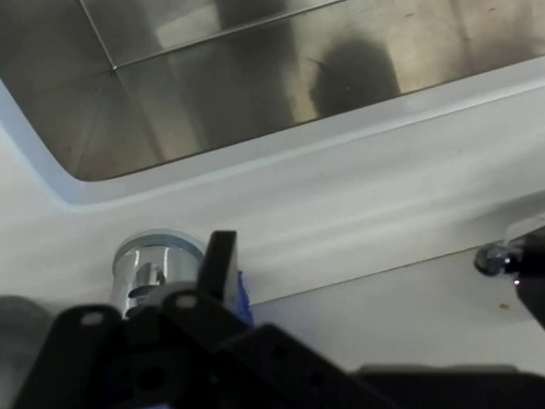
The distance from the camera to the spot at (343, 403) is 7.8 centimeters.
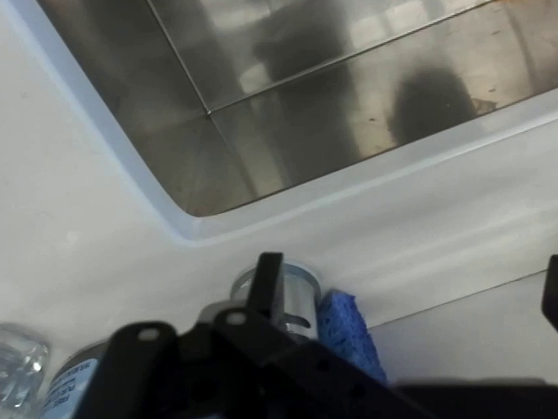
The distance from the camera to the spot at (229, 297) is 24.7 centimeters.
